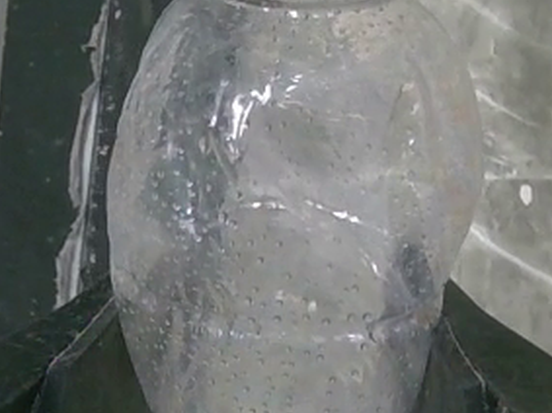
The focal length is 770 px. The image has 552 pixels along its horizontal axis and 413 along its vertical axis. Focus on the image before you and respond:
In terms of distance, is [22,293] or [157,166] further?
[22,293]

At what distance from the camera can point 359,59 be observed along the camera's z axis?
91mm

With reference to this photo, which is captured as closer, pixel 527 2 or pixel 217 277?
pixel 217 277

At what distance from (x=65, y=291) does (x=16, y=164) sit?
2.61 inches

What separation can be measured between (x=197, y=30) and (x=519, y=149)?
24.3 centimetres

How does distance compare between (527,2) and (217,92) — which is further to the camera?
(527,2)

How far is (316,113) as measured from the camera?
3.55 inches

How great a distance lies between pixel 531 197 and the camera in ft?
1.018

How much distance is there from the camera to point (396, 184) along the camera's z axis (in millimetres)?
92

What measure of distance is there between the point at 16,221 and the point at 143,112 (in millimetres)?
303

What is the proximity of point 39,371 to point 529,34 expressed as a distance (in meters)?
0.269

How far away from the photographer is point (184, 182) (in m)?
0.093

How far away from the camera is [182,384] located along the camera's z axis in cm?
10.1

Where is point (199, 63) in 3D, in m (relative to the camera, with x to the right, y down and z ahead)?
(-0.009, -0.017, 0.093)

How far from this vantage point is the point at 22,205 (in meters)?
0.379

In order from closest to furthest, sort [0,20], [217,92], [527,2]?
[217,92] < [527,2] < [0,20]

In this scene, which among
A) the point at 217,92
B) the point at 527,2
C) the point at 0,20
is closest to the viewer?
the point at 217,92

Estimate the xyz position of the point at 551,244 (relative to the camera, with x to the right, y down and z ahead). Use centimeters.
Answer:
(11.2, 1.5, 30.9)

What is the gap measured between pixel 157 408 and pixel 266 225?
34 mm

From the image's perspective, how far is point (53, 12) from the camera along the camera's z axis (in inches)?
14.43

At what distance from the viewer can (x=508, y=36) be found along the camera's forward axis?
30.9cm

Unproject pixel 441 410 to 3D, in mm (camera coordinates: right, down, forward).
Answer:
(20, 24, 92)
